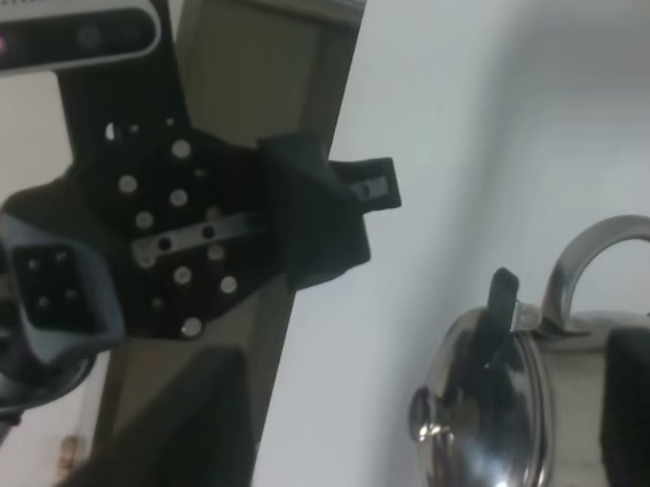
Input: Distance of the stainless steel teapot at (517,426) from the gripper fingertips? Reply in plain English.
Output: Approximately 0.126 meters.
